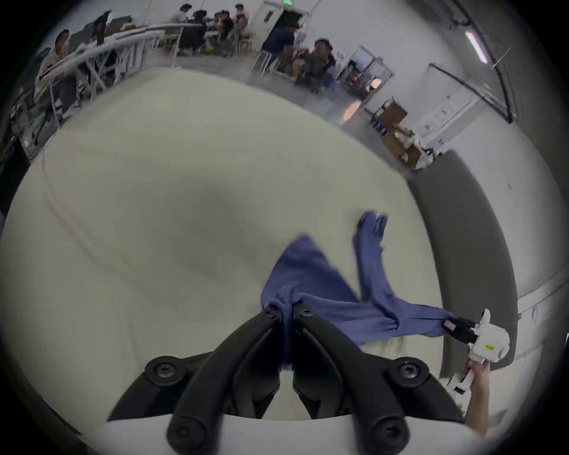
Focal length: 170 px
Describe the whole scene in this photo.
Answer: A wrist or gripper camera looks over a large pale surface, where black gripper jaws and a second gripper at the right are both at a piece of blue-purple fabric. A grey padded shape stands along the right side of the surface. In the background, several people are gathered in a room with white walls, and some brown boxes sit near the wall.
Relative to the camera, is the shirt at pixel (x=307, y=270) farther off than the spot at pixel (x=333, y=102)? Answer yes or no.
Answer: no
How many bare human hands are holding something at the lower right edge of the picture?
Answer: There is one bare hand there.
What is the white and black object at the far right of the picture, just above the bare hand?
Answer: It looks like a white and black hand-held gripper.
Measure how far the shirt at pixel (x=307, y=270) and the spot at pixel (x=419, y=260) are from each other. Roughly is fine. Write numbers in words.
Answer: six hundred seventy-four millimetres
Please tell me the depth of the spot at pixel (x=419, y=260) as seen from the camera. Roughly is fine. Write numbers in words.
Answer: six hundred thirty-four millimetres
